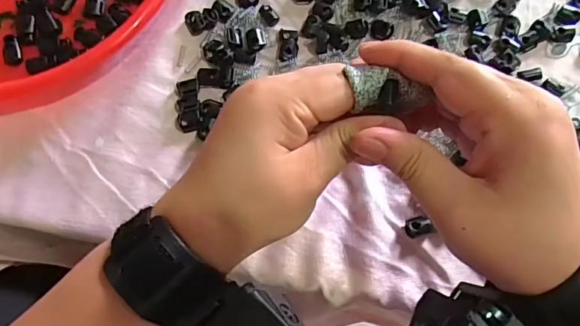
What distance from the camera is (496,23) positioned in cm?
32.5

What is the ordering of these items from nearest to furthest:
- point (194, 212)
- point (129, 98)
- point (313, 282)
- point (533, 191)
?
1. point (533, 191)
2. point (194, 212)
3. point (313, 282)
4. point (129, 98)

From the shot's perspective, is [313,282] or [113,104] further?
[113,104]

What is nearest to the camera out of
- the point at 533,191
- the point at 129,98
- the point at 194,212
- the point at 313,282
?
the point at 533,191

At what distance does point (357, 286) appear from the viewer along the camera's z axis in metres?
0.278

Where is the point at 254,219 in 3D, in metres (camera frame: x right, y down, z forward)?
(-0.016, 0.025, 0.203)

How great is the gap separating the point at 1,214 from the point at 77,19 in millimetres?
143

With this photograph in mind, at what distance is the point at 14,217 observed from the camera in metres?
0.287

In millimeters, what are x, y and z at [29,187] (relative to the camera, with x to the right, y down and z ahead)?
(-168, 16, 294)

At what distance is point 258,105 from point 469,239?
0.108 m

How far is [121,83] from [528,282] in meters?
0.269

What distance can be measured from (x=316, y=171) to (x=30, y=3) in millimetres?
255

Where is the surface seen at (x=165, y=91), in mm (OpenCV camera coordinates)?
(-85, -49, 313)

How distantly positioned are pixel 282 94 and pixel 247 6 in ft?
0.477

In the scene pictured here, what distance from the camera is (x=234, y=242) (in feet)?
0.673

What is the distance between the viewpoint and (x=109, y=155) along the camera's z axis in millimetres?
301

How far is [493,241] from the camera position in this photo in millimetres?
187

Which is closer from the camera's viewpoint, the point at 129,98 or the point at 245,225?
the point at 245,225

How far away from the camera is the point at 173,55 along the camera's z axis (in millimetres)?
320

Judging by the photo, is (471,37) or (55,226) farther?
(471,37)

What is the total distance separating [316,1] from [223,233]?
20.1cm

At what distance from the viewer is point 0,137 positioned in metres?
0.304

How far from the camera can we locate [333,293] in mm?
279
